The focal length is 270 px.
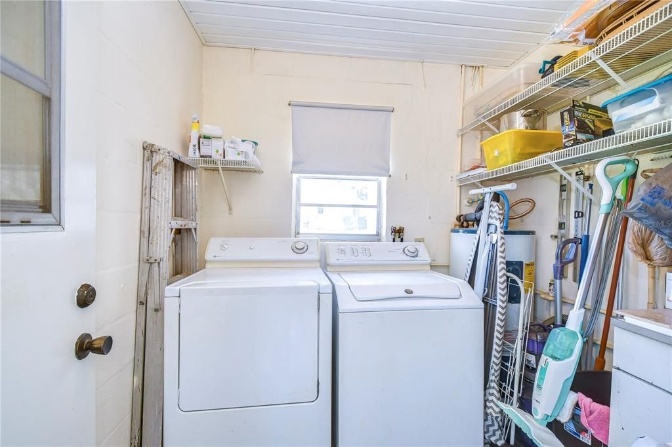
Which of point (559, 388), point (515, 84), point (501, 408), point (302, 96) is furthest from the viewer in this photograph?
point (302, 96)

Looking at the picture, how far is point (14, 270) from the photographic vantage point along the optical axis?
0.56 m

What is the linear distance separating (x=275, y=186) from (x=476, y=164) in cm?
162

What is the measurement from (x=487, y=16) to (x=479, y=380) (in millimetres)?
2224

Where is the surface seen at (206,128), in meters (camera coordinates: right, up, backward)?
(-0.86, 0.63, -1.79)

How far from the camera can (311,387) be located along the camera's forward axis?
1311 mm

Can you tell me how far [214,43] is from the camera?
2.07 m

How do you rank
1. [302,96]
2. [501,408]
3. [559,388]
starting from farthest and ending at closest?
[302,96]
[501,408]
[559,388]

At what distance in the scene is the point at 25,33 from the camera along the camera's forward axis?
2.17ft

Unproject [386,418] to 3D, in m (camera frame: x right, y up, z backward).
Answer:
(0.25, -0.97, -1.35)

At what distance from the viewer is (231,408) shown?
125 cm

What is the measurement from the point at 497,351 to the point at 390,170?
148 centimetres

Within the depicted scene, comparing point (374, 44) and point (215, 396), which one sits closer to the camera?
point (215, 396)

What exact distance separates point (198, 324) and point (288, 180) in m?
1.29

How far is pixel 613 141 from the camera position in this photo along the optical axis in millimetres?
1162

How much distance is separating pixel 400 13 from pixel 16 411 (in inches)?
94.0

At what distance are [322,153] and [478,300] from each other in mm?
1517

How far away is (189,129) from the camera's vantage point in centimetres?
189

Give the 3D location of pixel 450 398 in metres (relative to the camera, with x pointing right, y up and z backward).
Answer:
(0.59, -0.90, -1.39)

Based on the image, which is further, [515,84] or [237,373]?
[515,84]

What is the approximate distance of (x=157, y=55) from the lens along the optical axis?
143cm

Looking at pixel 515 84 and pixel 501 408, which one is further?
pixel 515 84

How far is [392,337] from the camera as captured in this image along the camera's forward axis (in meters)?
1.35
